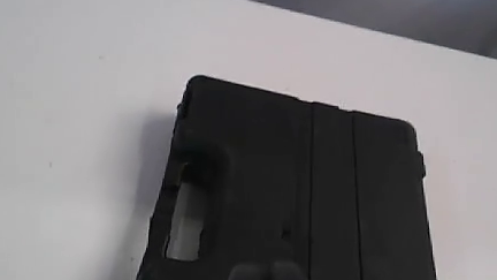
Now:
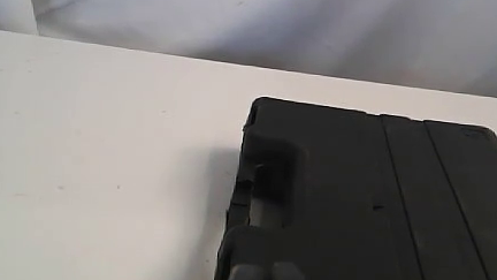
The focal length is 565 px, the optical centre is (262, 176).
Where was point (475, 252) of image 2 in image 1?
out of view
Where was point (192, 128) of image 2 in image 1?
[129, 84]
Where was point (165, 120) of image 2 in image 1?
[100, 72]
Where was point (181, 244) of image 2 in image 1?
[108, 239]
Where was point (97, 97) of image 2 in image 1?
[28, 35]
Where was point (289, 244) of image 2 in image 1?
out of view
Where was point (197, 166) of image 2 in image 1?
[130, 138]
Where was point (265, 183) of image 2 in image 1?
[192, 180]
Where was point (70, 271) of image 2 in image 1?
[2, 270]
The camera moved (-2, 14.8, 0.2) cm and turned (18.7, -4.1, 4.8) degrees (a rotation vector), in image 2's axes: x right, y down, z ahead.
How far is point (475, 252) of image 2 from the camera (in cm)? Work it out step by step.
Same point in image 1: out of view, so can't triangulate
Depth by eye: about 33.2 cm
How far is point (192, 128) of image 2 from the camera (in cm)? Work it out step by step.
Same point in image 1: (129, 84)
Lens distortion: small
Without the rotation = (129, 84) rotated by (-18.7, 4.1, -4.8) degrees = (172, 280)
Shift in y = 280 - 128 = 152 px
Pixels from centre = 280 - 176 = 104 px
Depth = (focal length * move down - pixels from centre * move ahead) / shift = (565 * 14.8 - 104 * 0.2) / 152 = (8362 - 20.8) / 152 = 8341.2 / 152 = 54.9 cm
